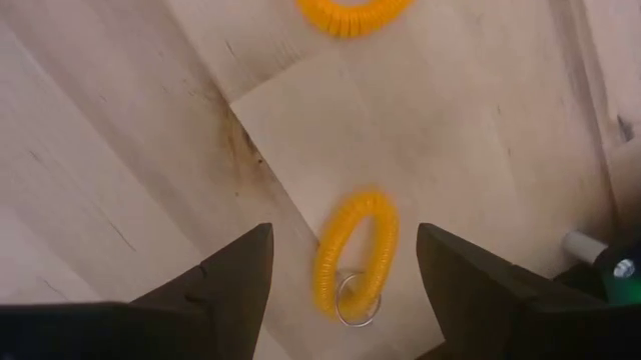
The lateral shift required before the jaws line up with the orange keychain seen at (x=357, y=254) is 8 mm right.
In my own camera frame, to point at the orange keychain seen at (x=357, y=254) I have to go down.
